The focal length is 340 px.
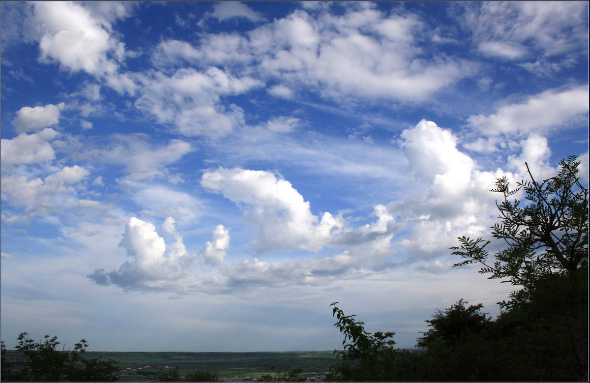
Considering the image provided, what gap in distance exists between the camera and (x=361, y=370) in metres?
8.05

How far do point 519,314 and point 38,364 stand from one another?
1191 centimetres

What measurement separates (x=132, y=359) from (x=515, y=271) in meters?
13.2

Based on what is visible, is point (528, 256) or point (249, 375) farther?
point (249, 375)

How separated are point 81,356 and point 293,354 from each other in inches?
309

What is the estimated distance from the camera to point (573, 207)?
7.08 metres

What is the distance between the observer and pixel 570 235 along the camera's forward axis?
7012 mm

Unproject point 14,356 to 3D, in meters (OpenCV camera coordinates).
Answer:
(-7.28, 4.29, 8.84)

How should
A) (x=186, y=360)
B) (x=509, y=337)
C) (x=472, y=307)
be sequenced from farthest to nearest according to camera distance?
(x=472, y=307) → (x=186, y=360) → (x=509, y=337)

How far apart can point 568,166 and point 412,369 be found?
5.86m

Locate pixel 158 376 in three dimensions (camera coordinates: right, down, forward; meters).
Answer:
(-3.13, 4.25, 7.82)

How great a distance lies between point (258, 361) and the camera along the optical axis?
11656mm

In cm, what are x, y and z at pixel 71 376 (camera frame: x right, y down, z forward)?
(-555, 458, 845)

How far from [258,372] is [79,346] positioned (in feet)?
17.4

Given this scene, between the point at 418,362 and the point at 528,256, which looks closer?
the point at 528,256

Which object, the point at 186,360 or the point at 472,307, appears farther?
the point at 472,307

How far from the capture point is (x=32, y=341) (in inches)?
364

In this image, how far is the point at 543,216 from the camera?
7270 mm

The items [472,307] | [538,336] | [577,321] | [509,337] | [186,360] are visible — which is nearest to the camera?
[577,321]

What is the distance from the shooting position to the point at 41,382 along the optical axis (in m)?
7.82

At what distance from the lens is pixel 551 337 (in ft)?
26.0

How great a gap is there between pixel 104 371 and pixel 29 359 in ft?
7.47

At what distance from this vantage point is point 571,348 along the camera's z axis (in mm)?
7473
